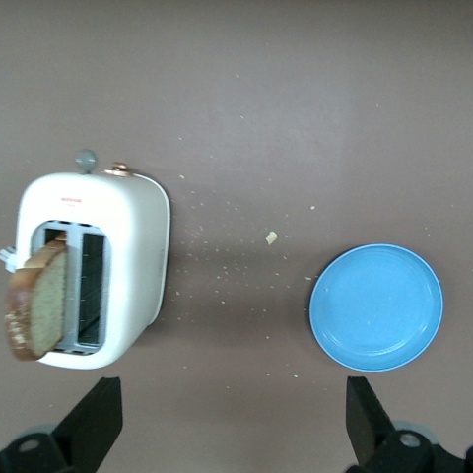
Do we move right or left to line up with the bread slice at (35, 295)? Left.
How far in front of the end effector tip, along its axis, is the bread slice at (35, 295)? ~7.6 inches.
